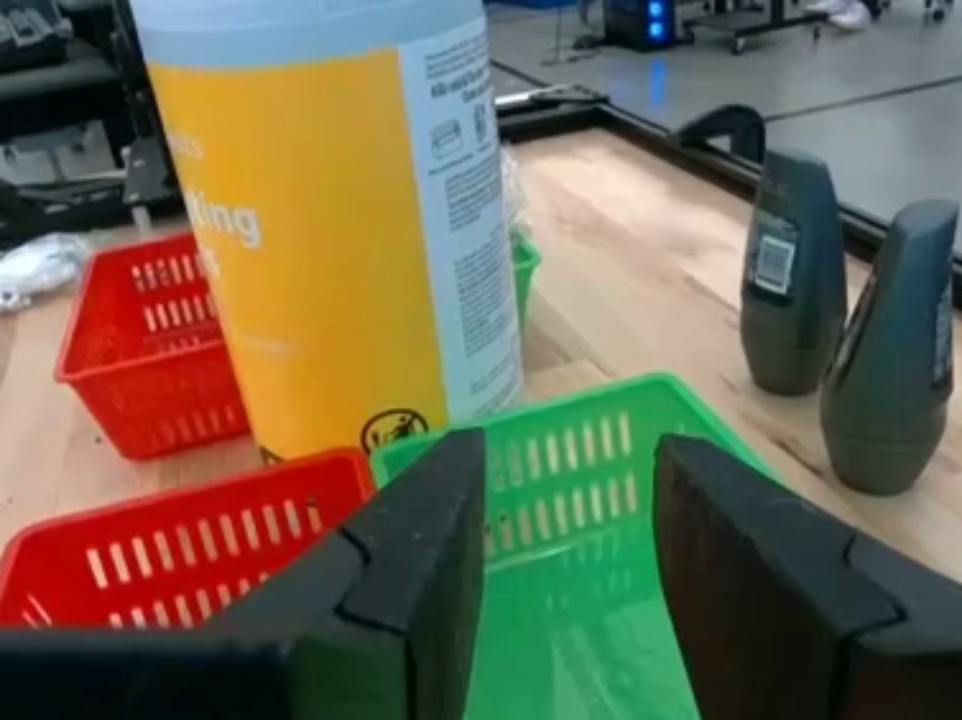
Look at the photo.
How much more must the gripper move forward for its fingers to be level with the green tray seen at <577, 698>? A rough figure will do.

10cm

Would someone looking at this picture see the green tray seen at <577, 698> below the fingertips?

Yes

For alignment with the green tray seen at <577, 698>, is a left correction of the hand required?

No

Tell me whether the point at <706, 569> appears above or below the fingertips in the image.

Below

